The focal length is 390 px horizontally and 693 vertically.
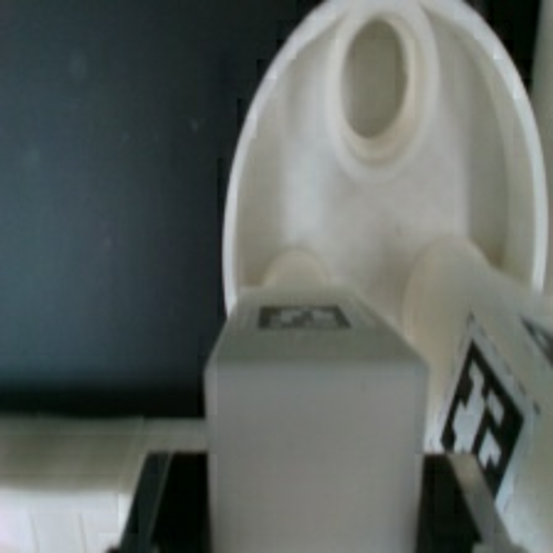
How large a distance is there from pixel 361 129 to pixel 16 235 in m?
0.145

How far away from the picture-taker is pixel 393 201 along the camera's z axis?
0.476ft

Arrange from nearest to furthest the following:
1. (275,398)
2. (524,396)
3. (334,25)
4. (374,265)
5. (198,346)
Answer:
(275,398)
(524,396)
(334,25)
(374,265)
(198,346)

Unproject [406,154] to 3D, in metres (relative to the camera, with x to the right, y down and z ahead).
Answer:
(0.045, -0.024, 0.141)

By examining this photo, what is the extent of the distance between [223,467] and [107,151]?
0.116m

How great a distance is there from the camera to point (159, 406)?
0.179 m

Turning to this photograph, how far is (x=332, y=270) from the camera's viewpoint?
6.00 inches

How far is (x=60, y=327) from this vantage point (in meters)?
0.173

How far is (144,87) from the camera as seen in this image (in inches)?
5.93

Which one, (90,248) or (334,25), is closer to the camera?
(334,25)

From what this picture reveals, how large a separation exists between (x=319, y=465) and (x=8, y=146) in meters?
0.156

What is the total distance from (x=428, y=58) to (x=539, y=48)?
0.040m

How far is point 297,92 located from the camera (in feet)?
0.452

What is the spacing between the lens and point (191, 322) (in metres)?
0.169

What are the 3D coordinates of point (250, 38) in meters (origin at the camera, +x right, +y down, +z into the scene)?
(-0.011, -0.049, 0.145)

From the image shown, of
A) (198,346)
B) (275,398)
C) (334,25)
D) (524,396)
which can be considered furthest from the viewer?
(198,346)

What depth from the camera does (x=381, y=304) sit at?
15.3 cm

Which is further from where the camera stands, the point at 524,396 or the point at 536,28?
the point at 536,28

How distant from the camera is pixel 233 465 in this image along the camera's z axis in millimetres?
68

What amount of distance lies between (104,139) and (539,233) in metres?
0.156

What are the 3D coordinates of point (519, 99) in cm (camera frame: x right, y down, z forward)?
(7.3, -3.0, 12.0)

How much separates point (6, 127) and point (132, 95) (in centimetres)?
5.4
